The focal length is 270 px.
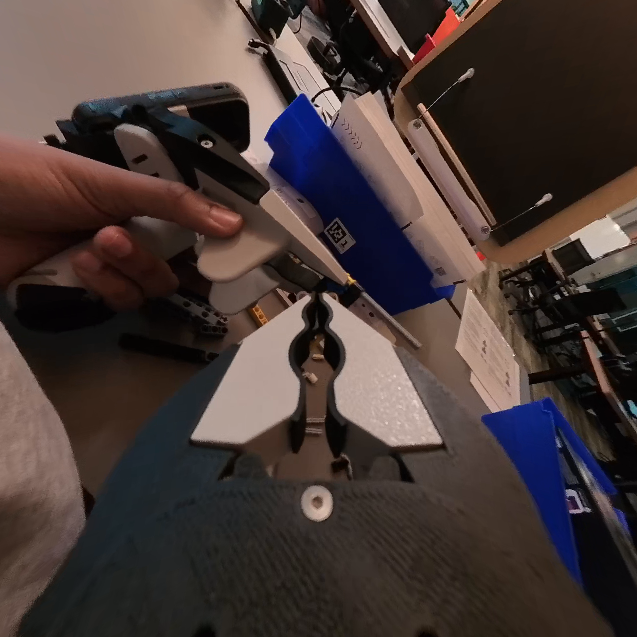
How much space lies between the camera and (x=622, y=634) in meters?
0.23

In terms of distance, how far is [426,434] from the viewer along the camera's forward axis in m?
0.07

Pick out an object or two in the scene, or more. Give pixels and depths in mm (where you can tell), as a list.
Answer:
- black beam (165,344): 193 mm
- blue bin (362,220): 326 mm
- axle (396,327)

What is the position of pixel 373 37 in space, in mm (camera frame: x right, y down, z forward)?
(294, -1507, 1432)

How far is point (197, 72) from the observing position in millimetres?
351

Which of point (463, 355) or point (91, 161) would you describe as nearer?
point (91, 161)

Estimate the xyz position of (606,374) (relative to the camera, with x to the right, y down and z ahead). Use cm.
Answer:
(196.3, 38.3, 182.1)

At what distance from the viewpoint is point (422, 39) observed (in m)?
2.11

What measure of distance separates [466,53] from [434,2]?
2.65 meters

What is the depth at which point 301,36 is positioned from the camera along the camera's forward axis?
2.70 m

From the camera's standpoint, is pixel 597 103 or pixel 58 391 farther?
pixel 597 103

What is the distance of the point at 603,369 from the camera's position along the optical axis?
184.0cm

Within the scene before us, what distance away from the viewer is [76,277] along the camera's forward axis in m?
0.13

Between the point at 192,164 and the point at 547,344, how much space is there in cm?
483.8

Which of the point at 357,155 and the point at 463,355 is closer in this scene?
the point at 357,155

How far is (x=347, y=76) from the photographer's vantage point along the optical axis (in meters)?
2.50

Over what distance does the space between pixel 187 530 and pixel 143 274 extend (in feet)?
0.43

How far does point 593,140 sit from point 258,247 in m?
0.51
